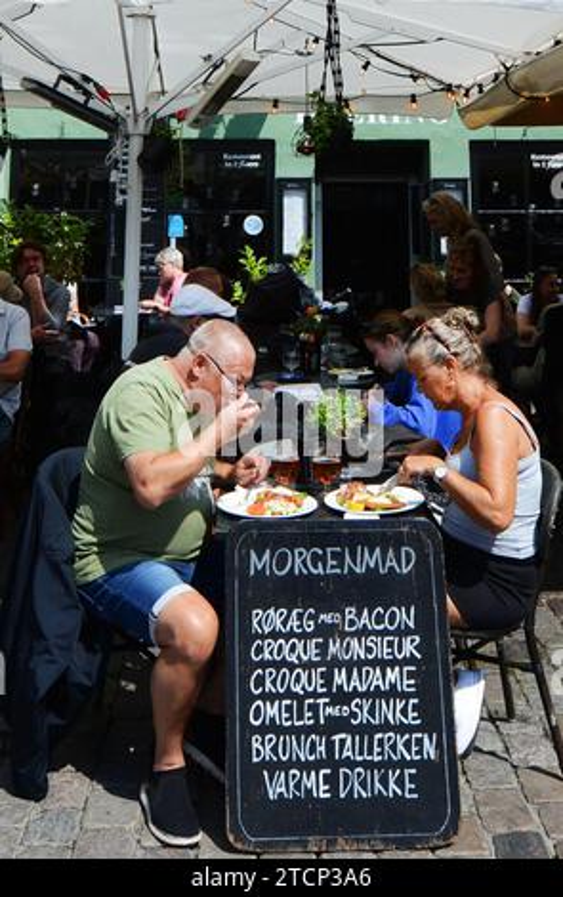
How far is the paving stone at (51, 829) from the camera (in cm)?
276.8
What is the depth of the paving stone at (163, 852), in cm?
264.8
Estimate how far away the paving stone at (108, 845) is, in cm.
269.3
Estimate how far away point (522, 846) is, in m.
2.68
